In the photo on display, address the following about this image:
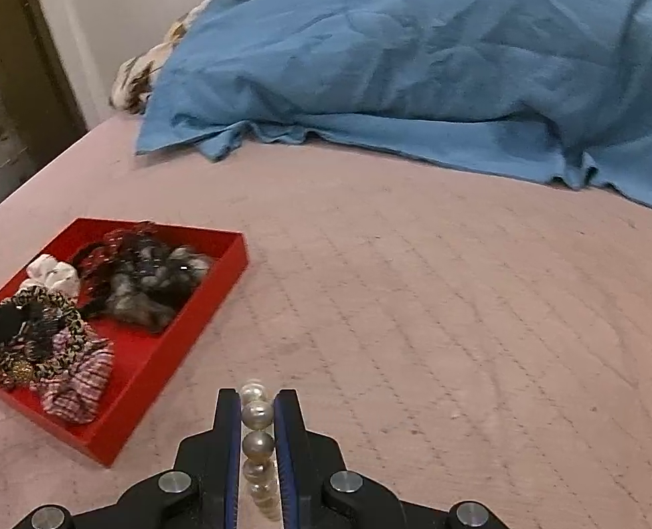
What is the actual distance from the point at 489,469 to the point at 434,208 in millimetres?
292

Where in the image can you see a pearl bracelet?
(256,445)

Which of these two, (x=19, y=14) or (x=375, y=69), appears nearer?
(x=375, y=69)

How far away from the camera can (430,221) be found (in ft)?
1.39

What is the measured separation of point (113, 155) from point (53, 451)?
593mm

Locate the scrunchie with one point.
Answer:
[57,314]

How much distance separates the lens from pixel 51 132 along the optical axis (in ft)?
3.40

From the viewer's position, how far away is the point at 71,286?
0.35m

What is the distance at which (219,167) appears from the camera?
0.57 m

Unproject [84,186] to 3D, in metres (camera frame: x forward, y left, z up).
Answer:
(0.596, 0.400, 0.140)

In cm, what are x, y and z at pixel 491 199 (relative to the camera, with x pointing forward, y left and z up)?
(45.0, -19.6, 7.6)

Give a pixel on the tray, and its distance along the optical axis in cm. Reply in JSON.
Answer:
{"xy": [144, 386], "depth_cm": 25.9}

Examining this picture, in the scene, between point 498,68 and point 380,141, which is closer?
point 498,68

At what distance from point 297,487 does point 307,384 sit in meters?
0.22

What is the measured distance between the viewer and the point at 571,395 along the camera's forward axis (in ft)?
0.83

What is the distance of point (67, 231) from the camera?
16.49 inches

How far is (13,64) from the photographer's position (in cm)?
84.2

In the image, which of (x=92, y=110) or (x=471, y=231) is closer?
(x=471, y=231)

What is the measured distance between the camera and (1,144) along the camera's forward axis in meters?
0.87

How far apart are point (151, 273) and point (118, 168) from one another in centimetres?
41.3
